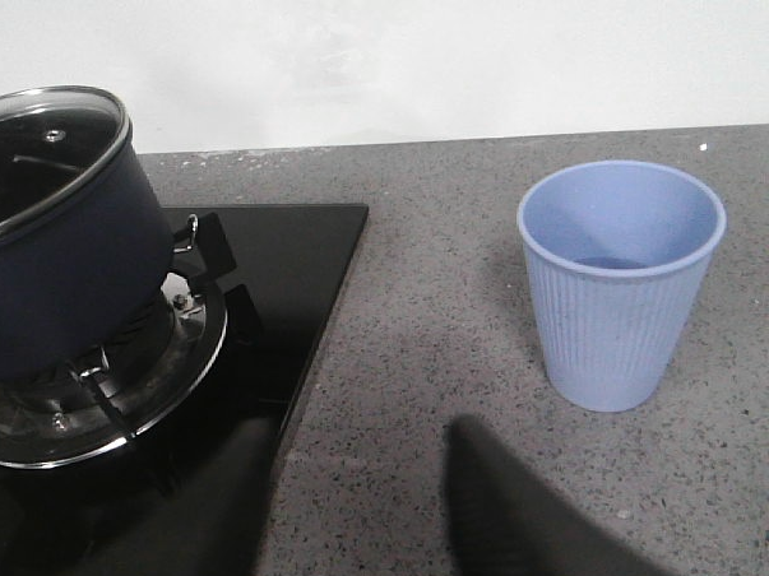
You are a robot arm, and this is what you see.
Operator: Were the photo reflected across its vertical midline, where would the pale blue ribbed cup end up, right or left?
A: left B: right
Robot: A: left
Operator: Which side edge, left or right, would the pale blue ribbed cup leave the frame through if it took the longest horizontal path out?
A: left B: right
Robot: A: left
